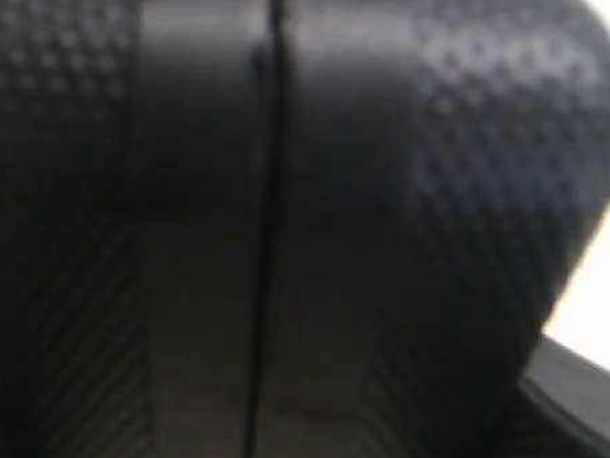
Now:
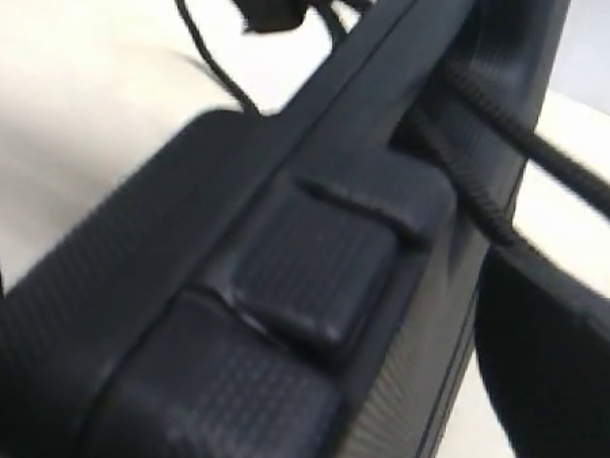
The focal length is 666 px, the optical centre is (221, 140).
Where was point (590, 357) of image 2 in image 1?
on the gripper
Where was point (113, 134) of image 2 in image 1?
out of view
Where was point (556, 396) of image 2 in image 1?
on the gripper
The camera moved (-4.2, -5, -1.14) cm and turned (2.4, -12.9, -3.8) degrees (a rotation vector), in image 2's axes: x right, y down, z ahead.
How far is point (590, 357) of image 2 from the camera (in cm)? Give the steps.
In image 1: it moves with the camera, so can't triangulate
Depth by eye: about 8.8 cm
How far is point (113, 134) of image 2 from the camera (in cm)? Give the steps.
In image 1: out of view, so can't triangulate
Depth by eye: about 41.5 cm
